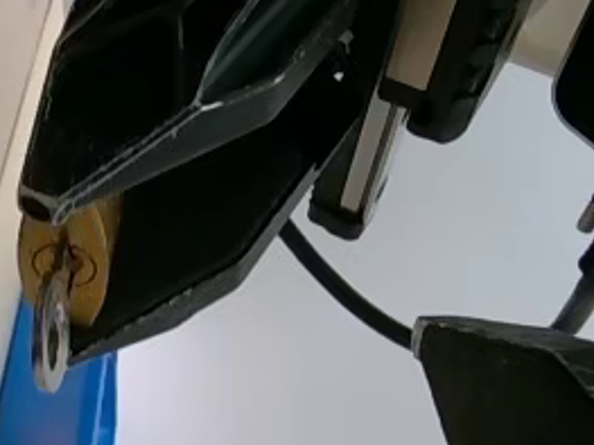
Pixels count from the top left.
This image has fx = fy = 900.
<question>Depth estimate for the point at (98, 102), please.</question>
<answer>8.7 cm</answer>
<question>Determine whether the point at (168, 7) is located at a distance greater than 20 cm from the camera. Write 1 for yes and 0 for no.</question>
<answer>0</answer>
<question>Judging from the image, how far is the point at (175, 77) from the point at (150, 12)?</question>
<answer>0.9 cm</answer>
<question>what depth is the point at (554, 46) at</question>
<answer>15.8 cm</answer>
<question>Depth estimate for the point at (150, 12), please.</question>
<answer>9.2 cm</answer>
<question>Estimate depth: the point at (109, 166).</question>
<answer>8.3 cm</answer>
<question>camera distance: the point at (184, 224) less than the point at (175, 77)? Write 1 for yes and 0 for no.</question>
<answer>0</answer>
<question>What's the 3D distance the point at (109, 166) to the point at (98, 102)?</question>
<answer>0.8 cm</answer>
